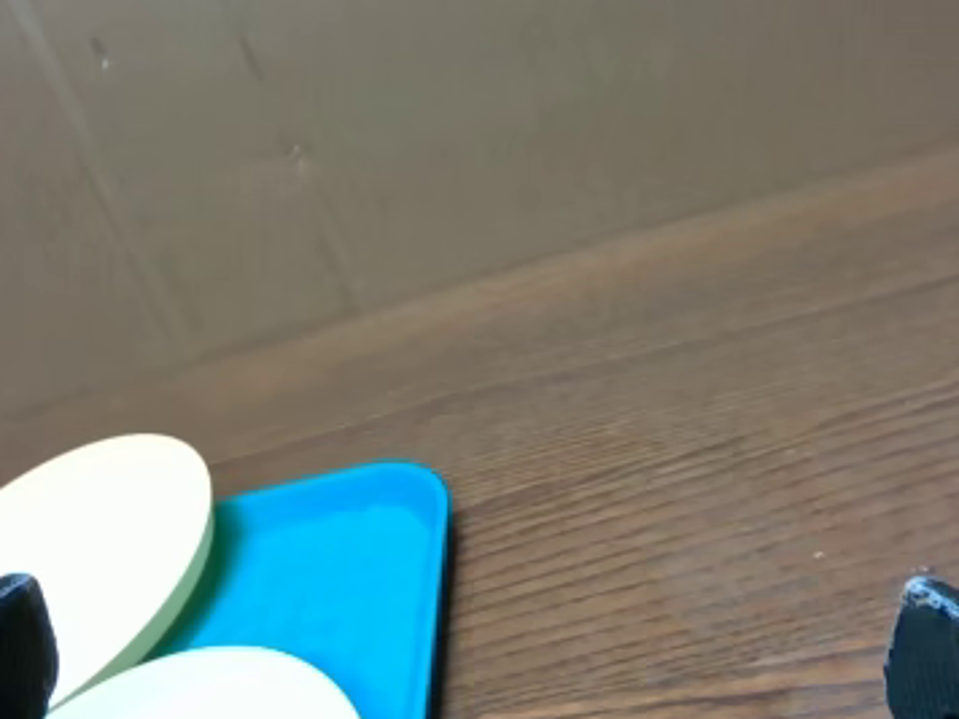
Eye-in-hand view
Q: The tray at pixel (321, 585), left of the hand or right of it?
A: Left
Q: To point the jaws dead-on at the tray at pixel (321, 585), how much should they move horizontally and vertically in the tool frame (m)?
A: 0.066 m to the left and 0.205 m down
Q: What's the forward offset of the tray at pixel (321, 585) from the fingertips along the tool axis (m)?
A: 0.230 m
